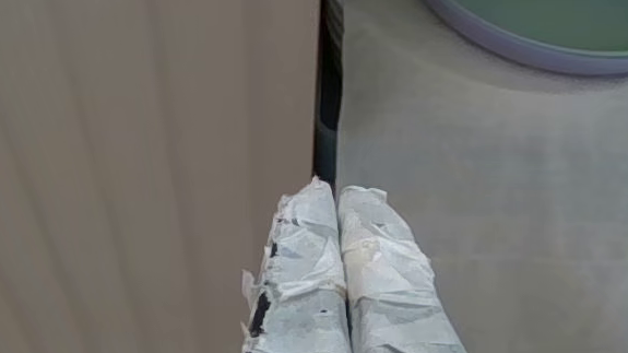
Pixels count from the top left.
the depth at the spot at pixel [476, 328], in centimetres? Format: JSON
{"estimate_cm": 49.2}
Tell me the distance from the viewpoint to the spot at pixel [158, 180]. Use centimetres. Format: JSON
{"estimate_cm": 38.4}
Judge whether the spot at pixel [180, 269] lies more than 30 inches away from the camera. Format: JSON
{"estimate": false}
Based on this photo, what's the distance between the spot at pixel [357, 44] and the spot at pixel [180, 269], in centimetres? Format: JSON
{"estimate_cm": 17.4}
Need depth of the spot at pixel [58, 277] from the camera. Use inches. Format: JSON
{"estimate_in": 17.6}
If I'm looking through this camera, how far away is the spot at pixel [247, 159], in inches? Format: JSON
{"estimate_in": 14.7}
